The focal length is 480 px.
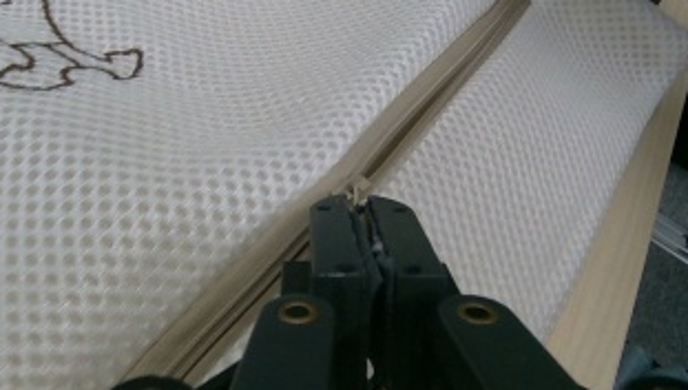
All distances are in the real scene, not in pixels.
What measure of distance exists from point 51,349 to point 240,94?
11.3 centimetres

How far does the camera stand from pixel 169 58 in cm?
18.6

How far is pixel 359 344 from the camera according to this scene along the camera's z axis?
80mm

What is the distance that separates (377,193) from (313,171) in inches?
1.18

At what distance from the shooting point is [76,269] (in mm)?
102

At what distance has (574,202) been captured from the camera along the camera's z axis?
7.66 inches

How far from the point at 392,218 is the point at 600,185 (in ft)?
0.468

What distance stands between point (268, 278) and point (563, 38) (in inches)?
7.52

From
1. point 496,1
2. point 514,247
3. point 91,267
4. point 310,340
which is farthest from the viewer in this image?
point 496,1

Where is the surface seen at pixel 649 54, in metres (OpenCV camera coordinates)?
(0.141, -0.065, 0.230)

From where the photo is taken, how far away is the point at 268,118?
0.160 m

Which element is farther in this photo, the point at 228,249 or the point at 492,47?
the point at 492,47

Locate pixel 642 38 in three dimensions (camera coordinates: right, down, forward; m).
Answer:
(0.138, -0.072, 0.231)

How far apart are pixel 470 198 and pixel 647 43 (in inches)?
5.23

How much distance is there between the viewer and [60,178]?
0.392ft

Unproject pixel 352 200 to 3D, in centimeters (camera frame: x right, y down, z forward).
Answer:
(0.2, 0.2, 13.5)

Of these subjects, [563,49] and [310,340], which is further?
[563,49]

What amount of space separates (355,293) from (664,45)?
0.226m

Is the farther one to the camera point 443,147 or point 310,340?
point 443,147

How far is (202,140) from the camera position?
0.488 ft

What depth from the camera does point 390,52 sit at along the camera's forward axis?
0.181 metres

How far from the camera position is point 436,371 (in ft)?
0.244

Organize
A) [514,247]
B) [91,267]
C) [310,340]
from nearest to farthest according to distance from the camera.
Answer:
1. [310,340]
2. [91,267]
3. [514,247]
